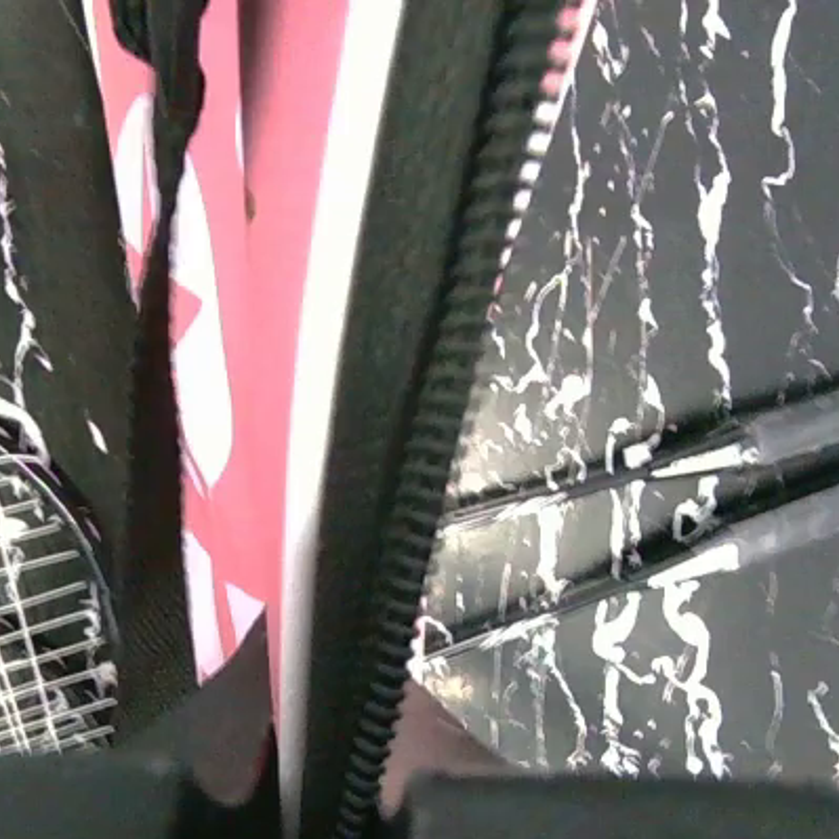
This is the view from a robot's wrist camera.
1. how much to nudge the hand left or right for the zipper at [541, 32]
1.7 cm right
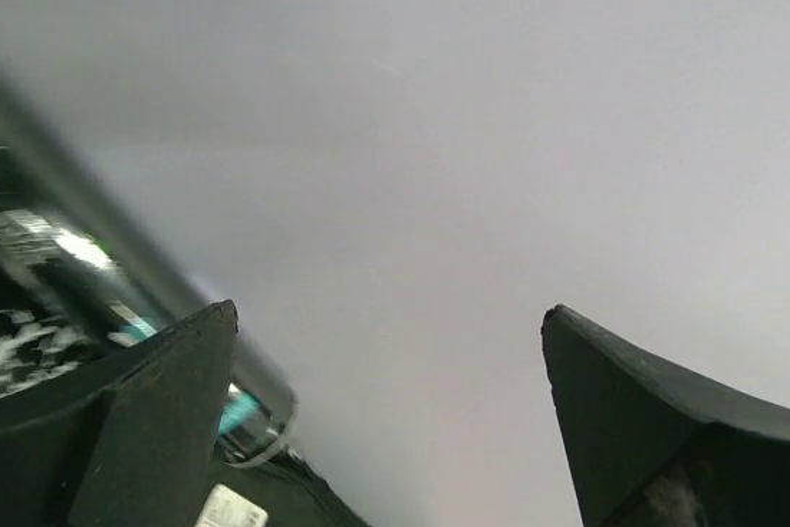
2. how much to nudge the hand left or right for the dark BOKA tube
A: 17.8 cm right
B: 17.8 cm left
B
